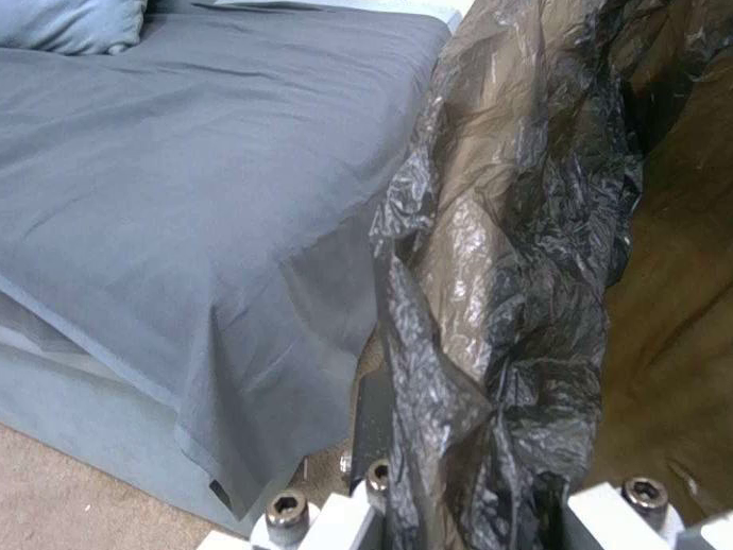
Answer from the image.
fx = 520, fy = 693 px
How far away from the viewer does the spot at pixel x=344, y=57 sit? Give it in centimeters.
81.5
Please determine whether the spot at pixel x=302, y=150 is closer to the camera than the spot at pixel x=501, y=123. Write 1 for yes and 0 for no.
0
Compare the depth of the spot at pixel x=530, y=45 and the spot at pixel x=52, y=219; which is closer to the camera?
spot at pixel x=530, y=45
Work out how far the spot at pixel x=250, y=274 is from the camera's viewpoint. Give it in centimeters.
46.2
